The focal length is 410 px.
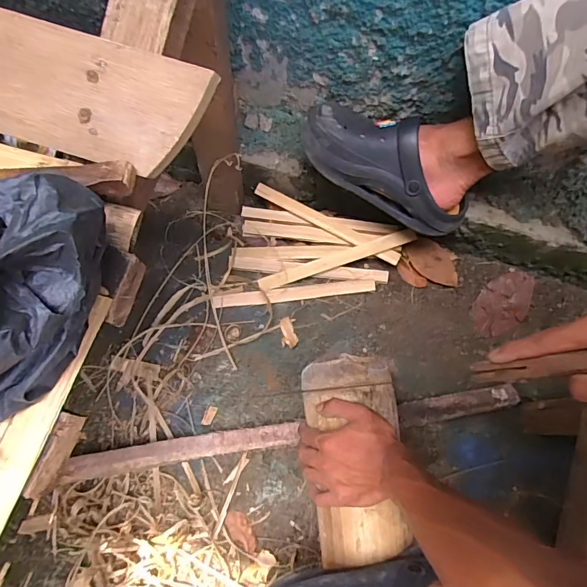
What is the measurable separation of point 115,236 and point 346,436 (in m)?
0.324

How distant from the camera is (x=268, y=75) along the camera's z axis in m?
0.619

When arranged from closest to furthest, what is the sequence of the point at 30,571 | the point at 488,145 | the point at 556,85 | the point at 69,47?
the point at 69,47 < the point at 556,85 < the point at 488,145 < the point at 30,571

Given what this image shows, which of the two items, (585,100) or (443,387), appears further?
(443,387)

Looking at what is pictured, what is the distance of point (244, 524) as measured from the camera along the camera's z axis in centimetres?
60.1

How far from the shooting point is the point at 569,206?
659mm

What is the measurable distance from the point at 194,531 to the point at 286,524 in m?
0.133

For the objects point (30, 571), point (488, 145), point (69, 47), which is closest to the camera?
point (69, 47)

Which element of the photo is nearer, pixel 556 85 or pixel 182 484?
pixel 556 85

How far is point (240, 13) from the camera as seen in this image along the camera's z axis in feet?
1.742

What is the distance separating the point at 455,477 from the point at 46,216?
2.103 feet

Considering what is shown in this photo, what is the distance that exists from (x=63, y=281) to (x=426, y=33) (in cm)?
48.3

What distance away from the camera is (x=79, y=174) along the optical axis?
1.132 feet

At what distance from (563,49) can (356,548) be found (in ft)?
1.895

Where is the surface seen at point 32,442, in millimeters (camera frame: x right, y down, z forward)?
(-202, 115, 319)

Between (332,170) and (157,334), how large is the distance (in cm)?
37.9

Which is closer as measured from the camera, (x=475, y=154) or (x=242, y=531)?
(x=475, y=154)

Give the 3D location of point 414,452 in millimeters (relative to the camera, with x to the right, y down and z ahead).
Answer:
(189, 248, 645)

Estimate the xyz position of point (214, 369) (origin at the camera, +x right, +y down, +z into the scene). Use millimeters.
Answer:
(-128, 123, 671)

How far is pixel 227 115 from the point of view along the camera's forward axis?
21.51 inches

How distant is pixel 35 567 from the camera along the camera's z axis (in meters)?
0.575

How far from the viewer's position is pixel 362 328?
703 mm

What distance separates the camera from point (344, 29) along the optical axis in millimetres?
513
